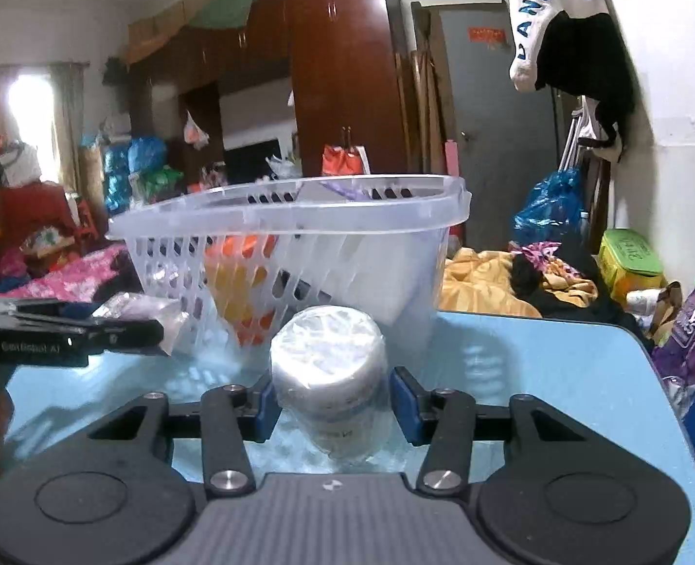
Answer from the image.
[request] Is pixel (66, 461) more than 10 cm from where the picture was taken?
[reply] nope
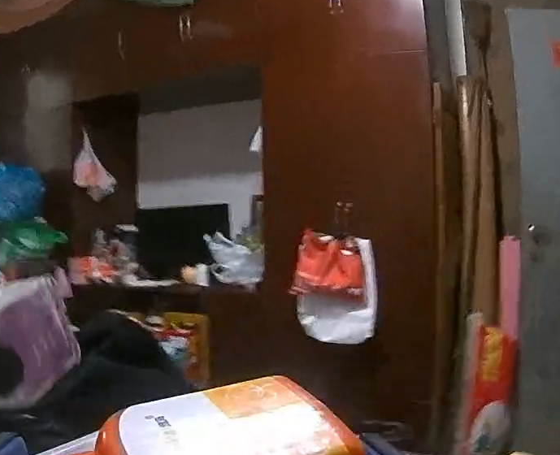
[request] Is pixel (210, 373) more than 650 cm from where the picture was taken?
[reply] nope
